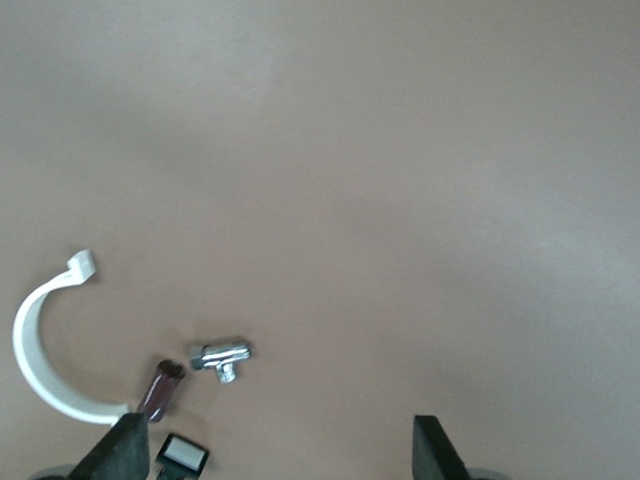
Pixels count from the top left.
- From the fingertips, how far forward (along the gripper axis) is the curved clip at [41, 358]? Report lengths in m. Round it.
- Around 0.30 m
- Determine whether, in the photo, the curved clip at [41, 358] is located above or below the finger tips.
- Above
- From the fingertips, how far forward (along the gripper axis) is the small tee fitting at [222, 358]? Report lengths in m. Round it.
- Around 0.28 m
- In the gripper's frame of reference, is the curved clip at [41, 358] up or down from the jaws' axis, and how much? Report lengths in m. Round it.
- Down 0.06 m
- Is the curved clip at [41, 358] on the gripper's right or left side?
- Left
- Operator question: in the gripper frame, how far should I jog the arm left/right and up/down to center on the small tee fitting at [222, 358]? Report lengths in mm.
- Left 76 mm, down 50 mm
